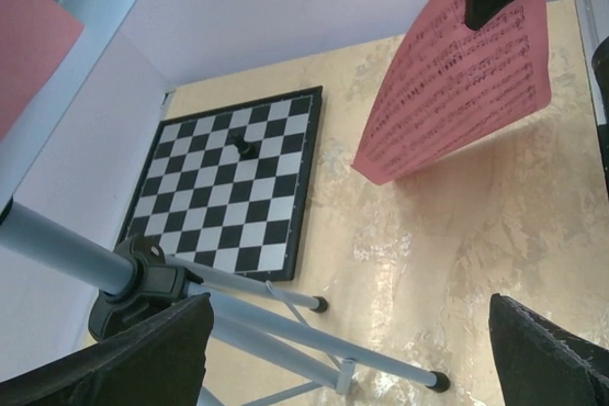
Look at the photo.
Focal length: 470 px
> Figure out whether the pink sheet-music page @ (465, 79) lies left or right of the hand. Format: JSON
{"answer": "right"}
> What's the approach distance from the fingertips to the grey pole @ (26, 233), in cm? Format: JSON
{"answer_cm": 4.6}
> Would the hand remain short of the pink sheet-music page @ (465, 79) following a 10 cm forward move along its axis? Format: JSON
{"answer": true}
